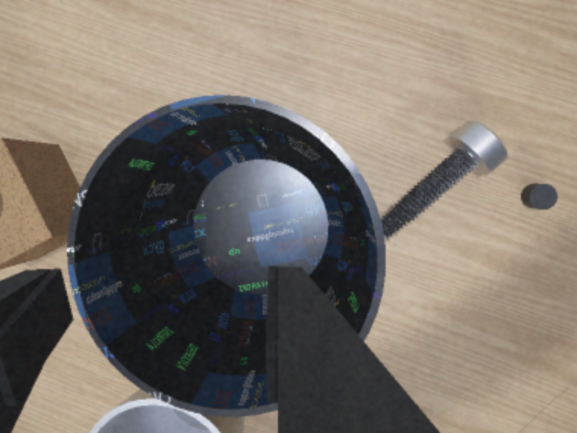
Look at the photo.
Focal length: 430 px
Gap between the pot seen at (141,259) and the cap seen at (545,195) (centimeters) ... 10.4
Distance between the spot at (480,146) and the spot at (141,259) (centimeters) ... 19.1
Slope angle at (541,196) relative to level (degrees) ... 1
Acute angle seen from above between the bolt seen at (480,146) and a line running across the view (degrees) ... 43
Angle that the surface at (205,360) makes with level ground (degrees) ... 86
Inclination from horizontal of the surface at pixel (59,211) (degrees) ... 90
